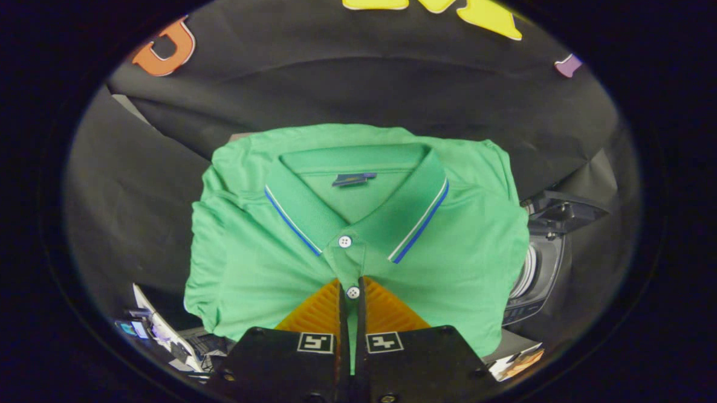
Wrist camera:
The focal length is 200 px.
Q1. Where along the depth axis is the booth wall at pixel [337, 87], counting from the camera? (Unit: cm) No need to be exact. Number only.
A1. 45

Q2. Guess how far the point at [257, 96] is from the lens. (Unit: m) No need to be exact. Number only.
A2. 0.46

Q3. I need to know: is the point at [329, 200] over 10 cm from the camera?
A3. yes

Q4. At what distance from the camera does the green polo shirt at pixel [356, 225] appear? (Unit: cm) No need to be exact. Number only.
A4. 15

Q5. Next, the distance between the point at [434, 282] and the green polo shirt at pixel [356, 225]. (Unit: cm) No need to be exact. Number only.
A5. 8

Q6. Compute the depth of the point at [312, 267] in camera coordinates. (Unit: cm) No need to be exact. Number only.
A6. 15

